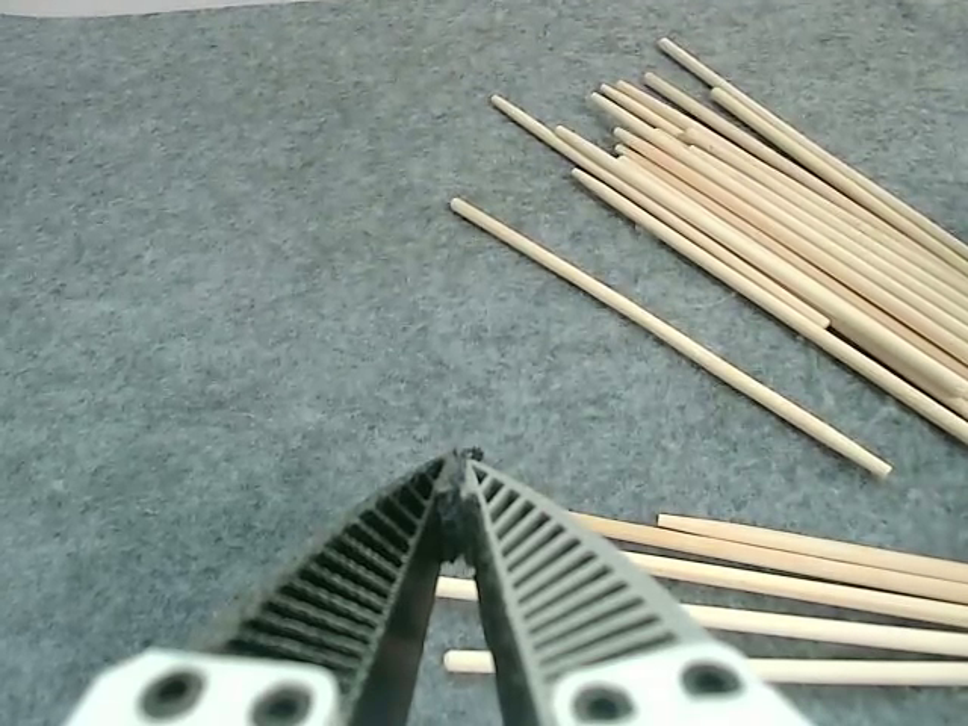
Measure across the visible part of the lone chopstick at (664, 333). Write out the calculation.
Physical size ≈ 19.5 cm
Edge pixels: (452, 200), (888, 473)
Size in pixels = √((888 − 452)² + (473 − 200)²) = 514 px
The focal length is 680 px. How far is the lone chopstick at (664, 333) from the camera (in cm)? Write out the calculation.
Distance from the camera = focal length × physical size / size in pixels = 680 × 19.5 / 514 = 25.8 cm
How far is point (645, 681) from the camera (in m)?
0.074
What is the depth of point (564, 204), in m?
0.298
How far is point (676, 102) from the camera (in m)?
0.329
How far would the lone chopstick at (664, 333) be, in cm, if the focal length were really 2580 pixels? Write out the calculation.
Distance from the camera = focal length × physical size / size in pixels = 2580 × 19.5 / 514 = 97.9 cm
